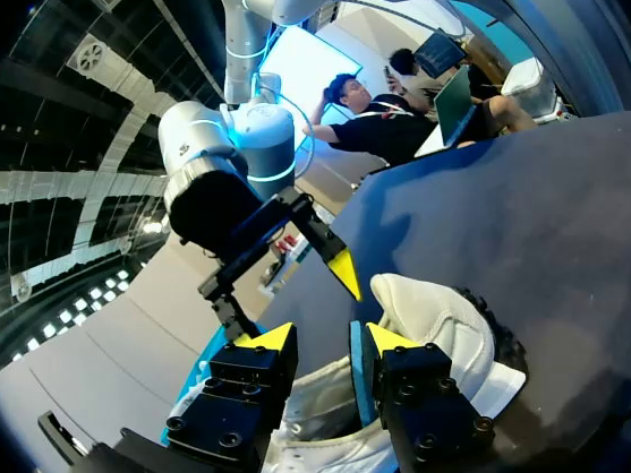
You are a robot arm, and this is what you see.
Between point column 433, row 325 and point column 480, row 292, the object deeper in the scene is point column 480, row 292.
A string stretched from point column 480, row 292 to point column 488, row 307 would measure two centimetres.
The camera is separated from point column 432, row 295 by eleven centimetres.
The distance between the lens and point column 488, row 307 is sixteen centimetres.
